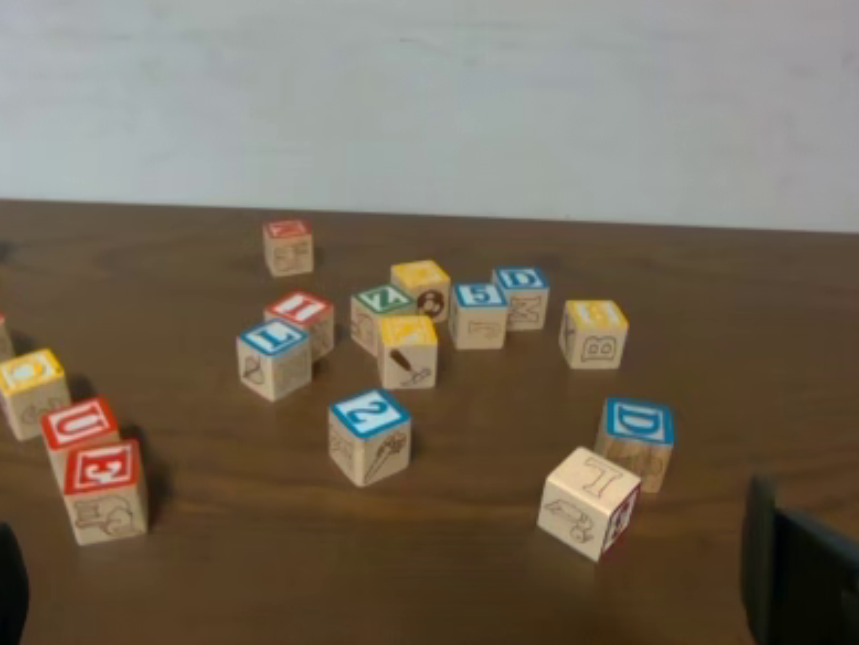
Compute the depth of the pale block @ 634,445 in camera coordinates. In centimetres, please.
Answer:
32.8 cm.
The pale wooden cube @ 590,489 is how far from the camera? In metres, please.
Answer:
0.300 m.
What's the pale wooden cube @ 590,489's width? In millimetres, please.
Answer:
40 mm.
